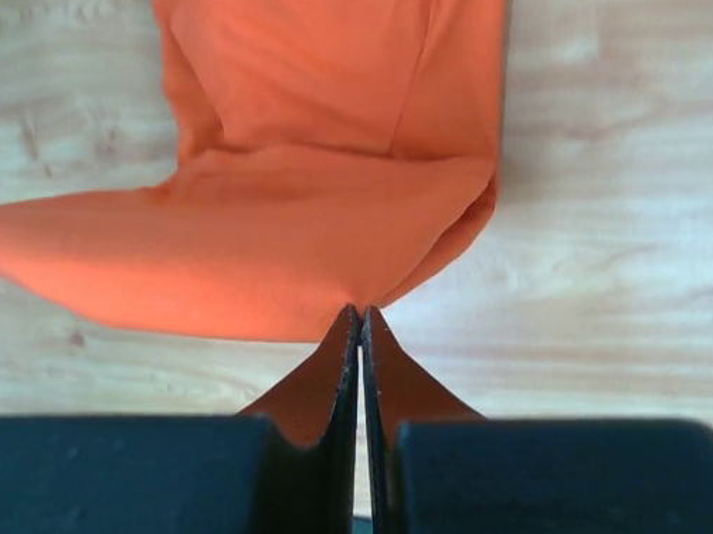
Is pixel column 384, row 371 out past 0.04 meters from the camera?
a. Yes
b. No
a
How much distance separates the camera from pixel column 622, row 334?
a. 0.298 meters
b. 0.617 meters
a
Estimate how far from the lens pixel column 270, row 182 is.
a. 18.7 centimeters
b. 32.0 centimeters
b
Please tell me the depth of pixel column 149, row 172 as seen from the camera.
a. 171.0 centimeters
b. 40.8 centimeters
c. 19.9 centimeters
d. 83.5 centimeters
b
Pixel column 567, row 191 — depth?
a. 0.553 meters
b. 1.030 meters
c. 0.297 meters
c
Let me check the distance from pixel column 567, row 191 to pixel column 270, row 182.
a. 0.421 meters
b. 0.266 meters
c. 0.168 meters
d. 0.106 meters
c
